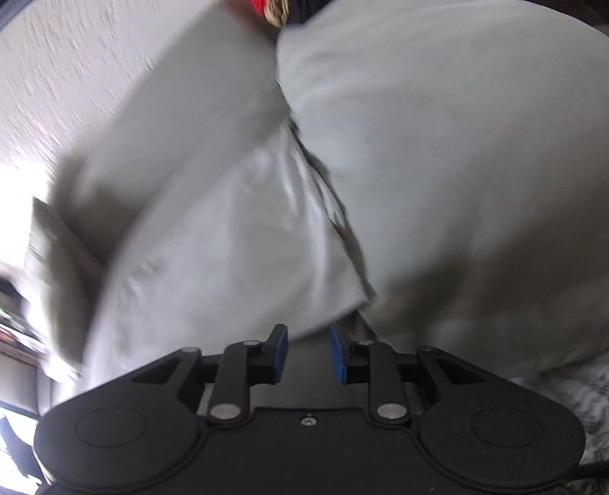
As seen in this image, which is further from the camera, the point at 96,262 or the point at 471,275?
the point at 96,262

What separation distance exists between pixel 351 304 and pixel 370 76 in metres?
0.17

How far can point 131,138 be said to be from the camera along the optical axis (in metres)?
0.55

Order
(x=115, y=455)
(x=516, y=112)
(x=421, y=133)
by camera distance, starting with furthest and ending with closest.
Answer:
(x=421, y=133) → (x=516, y=112) → (x=115, y=455)

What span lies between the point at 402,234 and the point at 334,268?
54 millimetres

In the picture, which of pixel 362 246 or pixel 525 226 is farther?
pixel 362 246

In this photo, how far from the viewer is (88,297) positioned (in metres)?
0.71

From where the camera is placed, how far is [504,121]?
0.348 feet

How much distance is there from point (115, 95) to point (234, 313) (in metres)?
0.76

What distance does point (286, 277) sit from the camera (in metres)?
0.21

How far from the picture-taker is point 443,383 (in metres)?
0.07

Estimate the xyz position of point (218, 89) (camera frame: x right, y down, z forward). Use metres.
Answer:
(-0.193, -0.360, 0.485)

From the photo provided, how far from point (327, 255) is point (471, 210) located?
0.10 m

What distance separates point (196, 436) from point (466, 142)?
165 millimetres

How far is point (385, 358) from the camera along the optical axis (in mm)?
83

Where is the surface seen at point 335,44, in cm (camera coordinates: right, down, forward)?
(2.5, -23.6, 23.9)

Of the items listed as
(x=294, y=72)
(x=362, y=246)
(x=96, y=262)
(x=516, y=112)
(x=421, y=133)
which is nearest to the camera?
(x=516, y=112)

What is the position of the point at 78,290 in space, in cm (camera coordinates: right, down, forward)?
(-72.8, 8.5, 66.0)

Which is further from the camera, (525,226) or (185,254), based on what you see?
(185,254)

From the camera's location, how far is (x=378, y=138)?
173 mm

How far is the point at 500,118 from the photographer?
108mm

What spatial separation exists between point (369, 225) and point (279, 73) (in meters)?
0.44

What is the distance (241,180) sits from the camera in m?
0.36
